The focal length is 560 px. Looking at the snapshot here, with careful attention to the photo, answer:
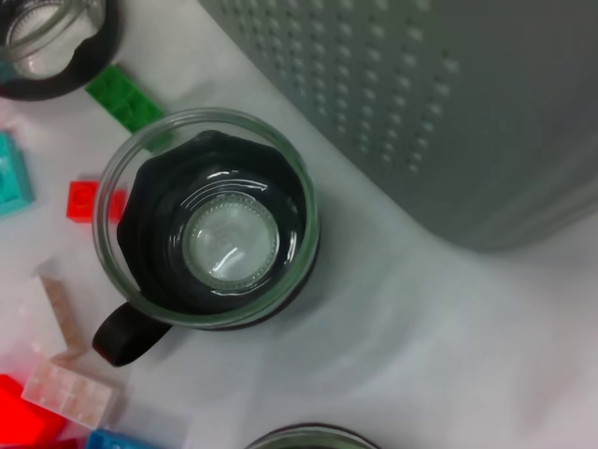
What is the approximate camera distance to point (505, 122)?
120 mm

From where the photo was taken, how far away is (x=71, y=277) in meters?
0.23

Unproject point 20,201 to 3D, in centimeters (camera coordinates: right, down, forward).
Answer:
(-11.5, -1.0, 23.1)

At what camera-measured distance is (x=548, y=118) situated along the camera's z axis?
109 millimetres

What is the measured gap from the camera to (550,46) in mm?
94

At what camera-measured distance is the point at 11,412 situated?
0.21 meters

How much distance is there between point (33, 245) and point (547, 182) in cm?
19.7

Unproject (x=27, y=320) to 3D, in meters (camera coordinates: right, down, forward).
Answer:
(-0.110, 0.037, 0.227)

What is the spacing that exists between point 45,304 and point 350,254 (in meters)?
0.12

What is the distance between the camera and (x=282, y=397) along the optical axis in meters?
0.21

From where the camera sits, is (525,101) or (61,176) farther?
(61,176)

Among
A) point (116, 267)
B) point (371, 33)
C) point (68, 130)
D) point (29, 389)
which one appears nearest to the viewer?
point (371, 33)

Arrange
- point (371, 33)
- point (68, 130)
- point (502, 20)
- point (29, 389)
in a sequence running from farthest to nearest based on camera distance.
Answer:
point (68, 130)
point (29, 389)
point (371, 33)
point (502, 20)

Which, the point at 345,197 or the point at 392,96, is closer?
the point at 392,96

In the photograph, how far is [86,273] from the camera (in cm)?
23.0

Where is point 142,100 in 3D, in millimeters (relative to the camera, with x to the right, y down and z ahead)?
(-67, -53, 236)

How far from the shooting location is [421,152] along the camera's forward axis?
0.16m

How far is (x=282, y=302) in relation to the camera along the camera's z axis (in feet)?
0.65

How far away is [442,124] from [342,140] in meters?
0.07

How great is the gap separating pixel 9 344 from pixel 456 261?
17.9 centimetres

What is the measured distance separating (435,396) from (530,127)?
0.420ft

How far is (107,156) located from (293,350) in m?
0.11

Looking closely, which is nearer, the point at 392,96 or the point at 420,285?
the point at 392,96
